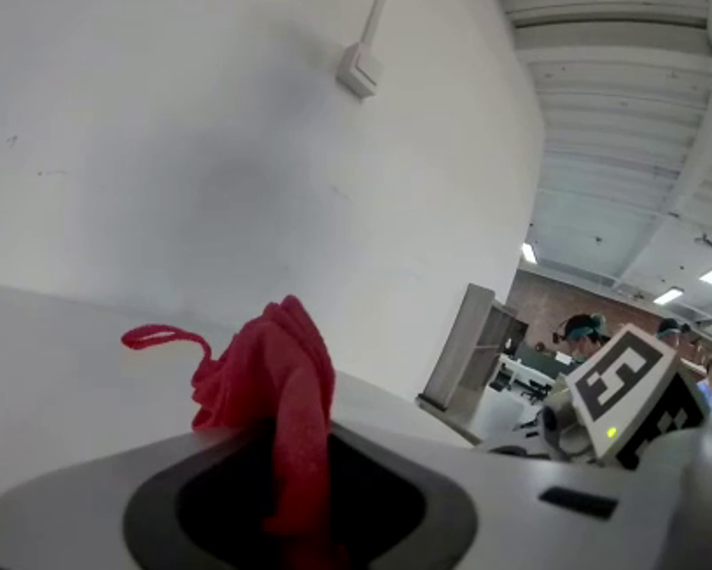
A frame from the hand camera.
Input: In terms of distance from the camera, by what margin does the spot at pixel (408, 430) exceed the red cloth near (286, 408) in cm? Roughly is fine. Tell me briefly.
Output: 24cm more distance.
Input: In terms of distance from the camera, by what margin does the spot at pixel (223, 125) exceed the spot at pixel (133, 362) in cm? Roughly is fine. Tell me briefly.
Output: 13cm more distance.
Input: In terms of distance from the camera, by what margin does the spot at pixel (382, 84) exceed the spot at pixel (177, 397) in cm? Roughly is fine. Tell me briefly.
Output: 35cm more distance.
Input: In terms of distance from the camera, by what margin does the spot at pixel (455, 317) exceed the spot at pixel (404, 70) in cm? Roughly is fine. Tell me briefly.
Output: 65cm more distance.
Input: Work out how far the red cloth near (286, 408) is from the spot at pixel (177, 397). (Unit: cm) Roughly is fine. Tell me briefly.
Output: Just about 21cm.
